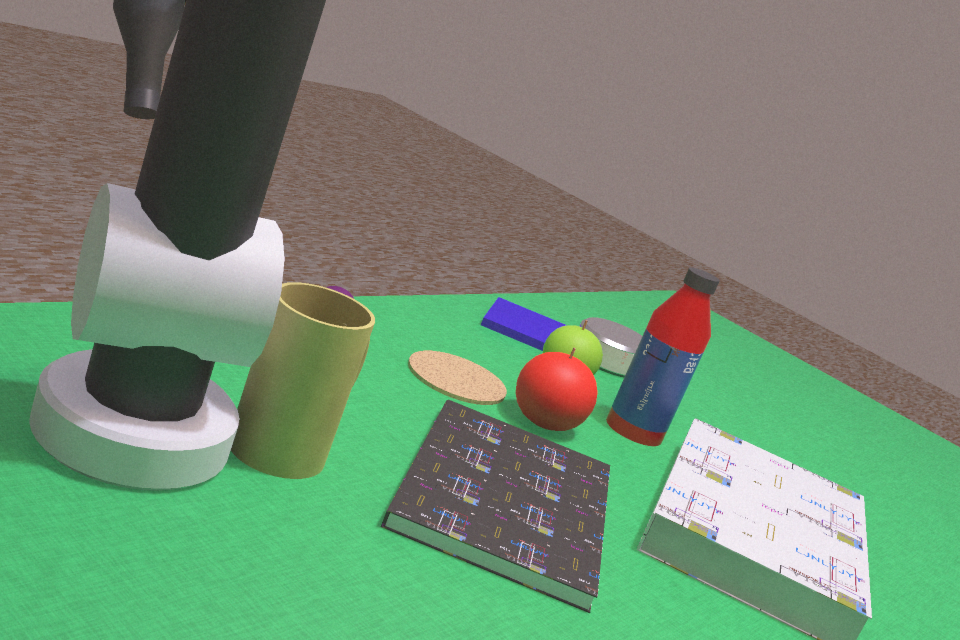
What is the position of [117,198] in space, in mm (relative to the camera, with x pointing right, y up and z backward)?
(-207, 69, -616)

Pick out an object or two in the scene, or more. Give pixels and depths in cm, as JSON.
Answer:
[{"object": "book", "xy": [506, 504], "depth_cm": 77.0}]

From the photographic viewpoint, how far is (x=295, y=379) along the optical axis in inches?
27.40

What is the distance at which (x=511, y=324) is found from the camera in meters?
1.168

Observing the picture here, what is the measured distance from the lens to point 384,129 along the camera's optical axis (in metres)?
6.054

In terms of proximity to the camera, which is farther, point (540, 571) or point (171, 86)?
point (540, 571)

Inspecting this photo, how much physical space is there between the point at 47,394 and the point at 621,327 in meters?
0.707

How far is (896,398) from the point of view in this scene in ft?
14.946

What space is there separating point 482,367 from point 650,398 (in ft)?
0.530

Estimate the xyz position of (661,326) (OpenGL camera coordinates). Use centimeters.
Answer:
(16.5, -0.6, -98.0)

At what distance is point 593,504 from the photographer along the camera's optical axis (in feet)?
2.692

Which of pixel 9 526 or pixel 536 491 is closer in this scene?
pixel 9 526

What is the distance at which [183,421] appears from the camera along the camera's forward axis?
670 millimetres

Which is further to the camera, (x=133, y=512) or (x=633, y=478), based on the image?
(x=633, y=478)

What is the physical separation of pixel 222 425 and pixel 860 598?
0.471 m

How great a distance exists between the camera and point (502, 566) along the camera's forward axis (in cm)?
70.4

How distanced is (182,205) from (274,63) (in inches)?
3.77

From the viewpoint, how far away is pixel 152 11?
926mm
